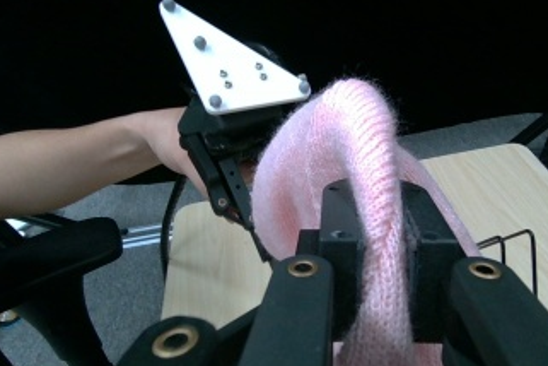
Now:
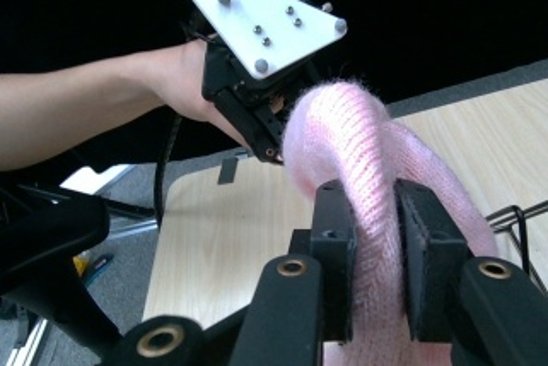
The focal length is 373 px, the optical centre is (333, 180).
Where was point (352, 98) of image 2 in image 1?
moved
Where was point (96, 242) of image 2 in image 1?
[112, 259]
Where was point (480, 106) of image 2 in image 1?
[435, 165]
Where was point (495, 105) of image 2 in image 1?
[446, 165]
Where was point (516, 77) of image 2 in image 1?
[459, 132]
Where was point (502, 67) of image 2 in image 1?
[449, 123]
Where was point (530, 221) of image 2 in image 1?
hidden
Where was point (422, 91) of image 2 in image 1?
hidden
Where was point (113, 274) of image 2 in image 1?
hidden
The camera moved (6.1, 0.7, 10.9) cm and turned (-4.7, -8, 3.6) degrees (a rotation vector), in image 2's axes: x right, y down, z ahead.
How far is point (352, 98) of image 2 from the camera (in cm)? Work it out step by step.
Same point in image 1: it moved, so can't triangulate
Depth ≈ 10.2 cm
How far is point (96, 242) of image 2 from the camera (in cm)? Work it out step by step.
Same point in image 1: (112, 259)
Lens distortion: small
With the camera's turn undone = (112, 259) rotated by (4.7, 8, -3.6) degrees = (184, 234)
Shift in x = 184 - 96 = 88 px
Pixels from centre = 184 - 333 = -149 px
Depth = (focal length * move right - pixels from centre * move ahead) / shift = (373 * 6.1 - (-149) * 10.9) / 88 = (2275.3 - (-1624.1)) / 88 = 3899.4 / 88 = 44.3 cm
